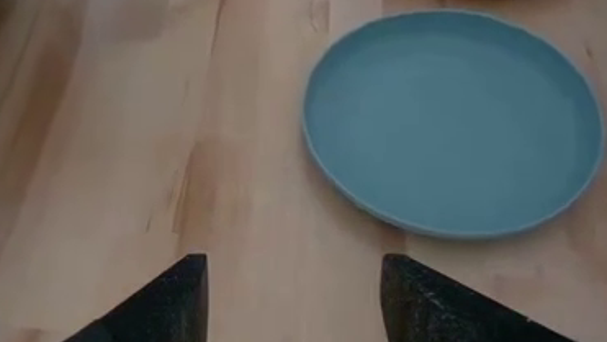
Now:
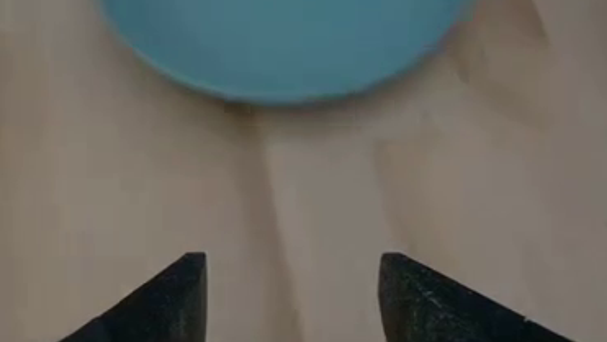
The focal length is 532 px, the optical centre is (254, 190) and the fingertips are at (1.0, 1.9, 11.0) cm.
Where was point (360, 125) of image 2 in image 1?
[485, 263]
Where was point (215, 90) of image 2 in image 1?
[371, 208]
